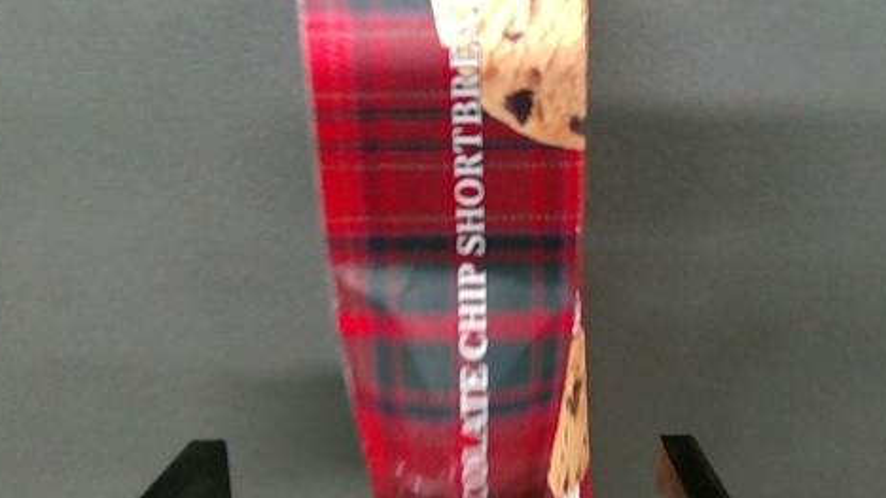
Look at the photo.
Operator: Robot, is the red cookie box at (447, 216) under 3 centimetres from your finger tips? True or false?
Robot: false
